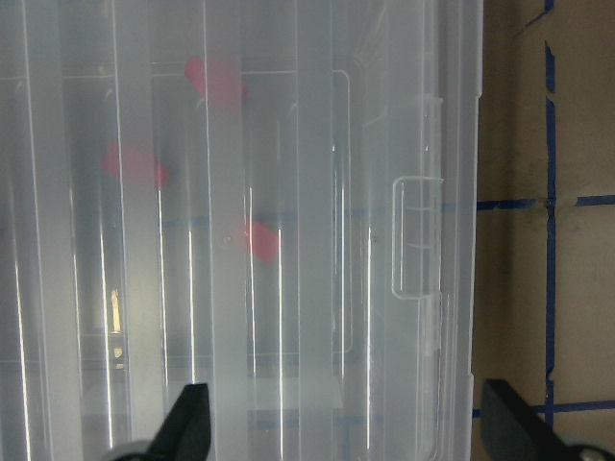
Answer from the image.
- Is distance camera to the spot at (518, 381) smaller than 1000 mm?
- yep
- Distance, the spot at (162, 426) to the spot at (494, 385) (millimetres)? Roughly is fine.
- 98 mm
- Could you work out the distance between the spot at (518, 381) and the spot at (508, 372) (millimetres)? Roughly is fine.
- 16 mm
- Estimate the distance between the camera and the spot at (554, 45). [millimetres] Roughly is fine.
- 470 mm
